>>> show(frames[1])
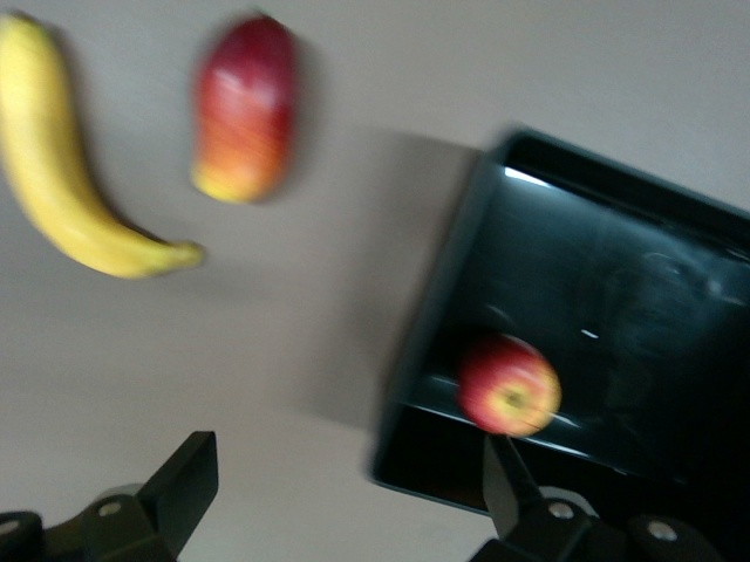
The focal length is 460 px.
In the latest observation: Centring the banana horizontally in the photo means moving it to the right.
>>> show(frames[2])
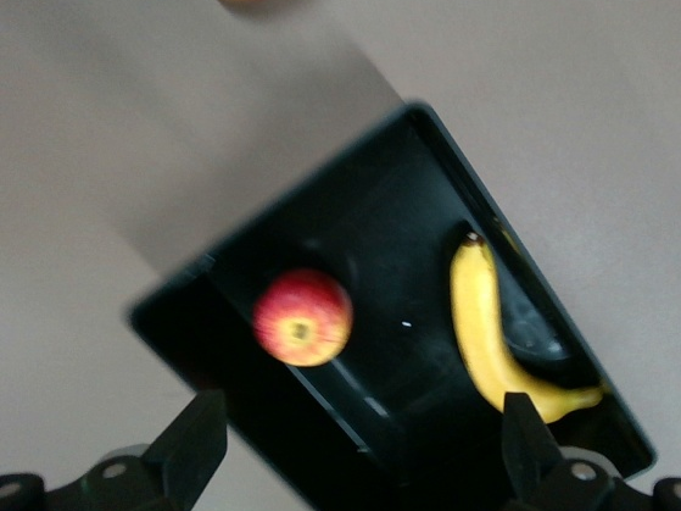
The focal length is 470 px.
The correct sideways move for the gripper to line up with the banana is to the right.
